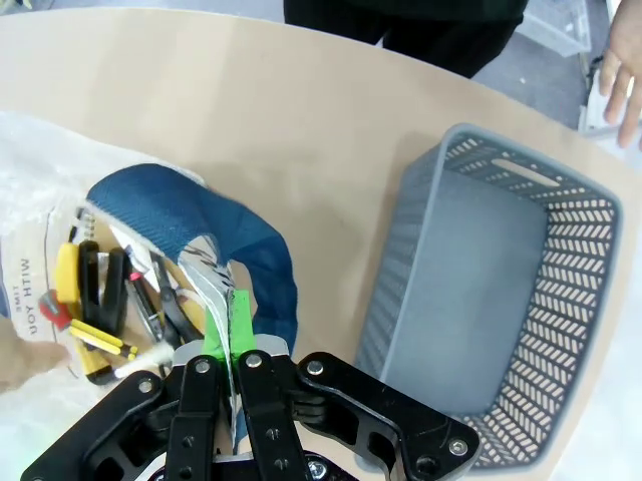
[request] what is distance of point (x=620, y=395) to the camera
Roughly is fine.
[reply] about 37 cm
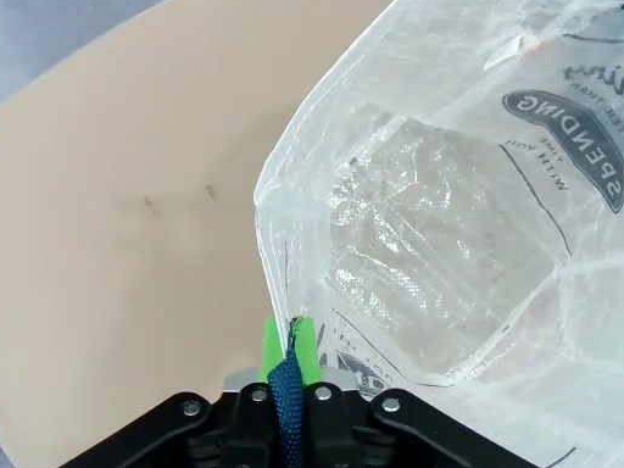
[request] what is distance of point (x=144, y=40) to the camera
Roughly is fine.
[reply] about 38 cm
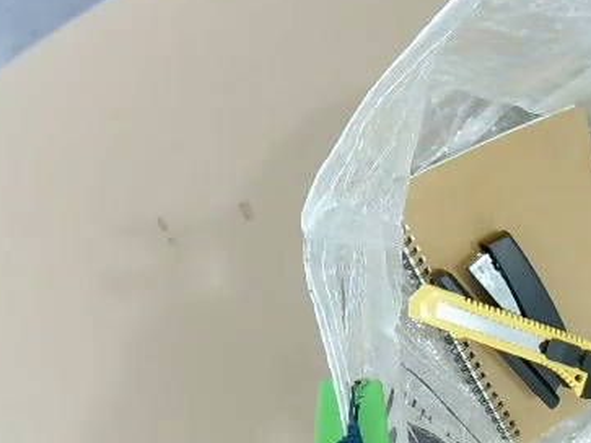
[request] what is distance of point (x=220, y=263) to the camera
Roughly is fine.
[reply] about 40 cm
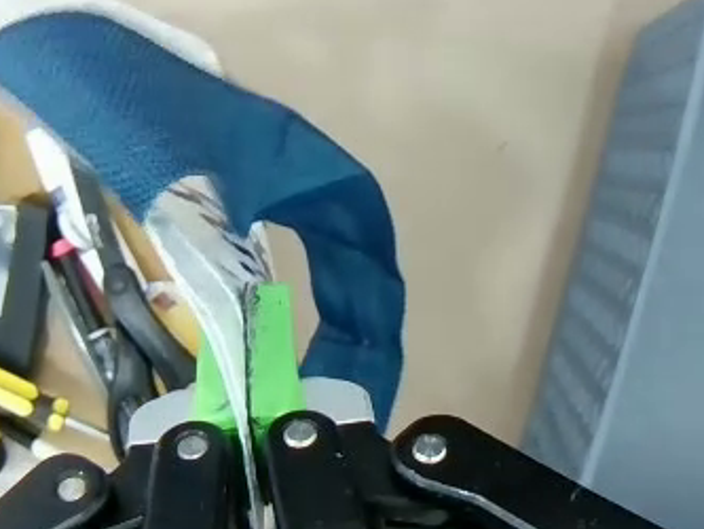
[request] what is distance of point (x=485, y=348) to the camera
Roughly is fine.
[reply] about 35 cm
